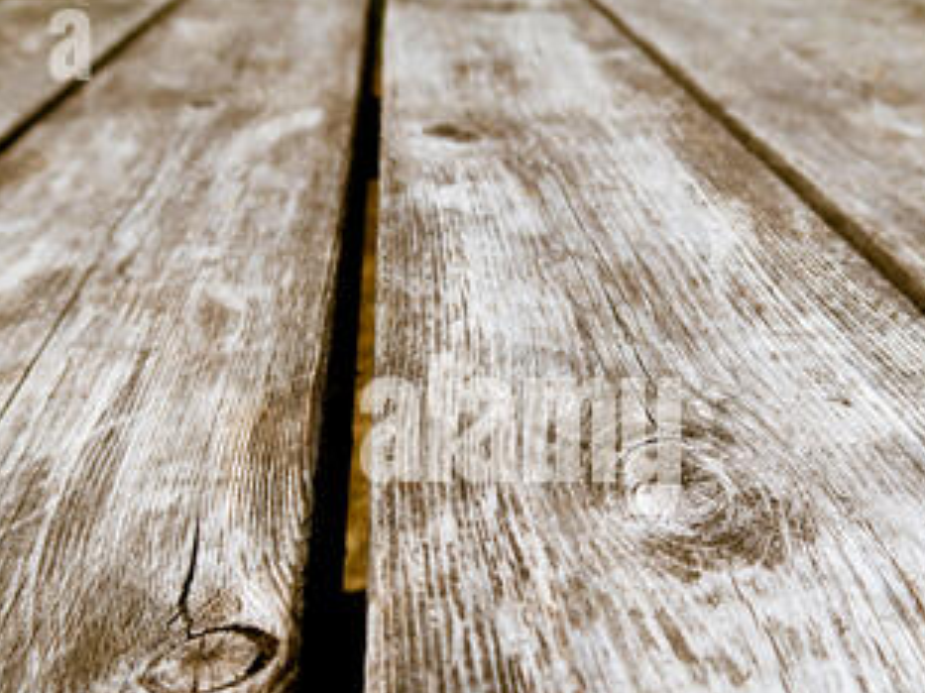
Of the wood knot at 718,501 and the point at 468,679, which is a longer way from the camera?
the wood knot at 718,501
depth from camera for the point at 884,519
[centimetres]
around 18.7 centimetres
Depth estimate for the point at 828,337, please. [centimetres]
around 23.5 centimetres
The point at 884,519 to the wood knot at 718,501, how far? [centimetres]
around 3.0 centimetres
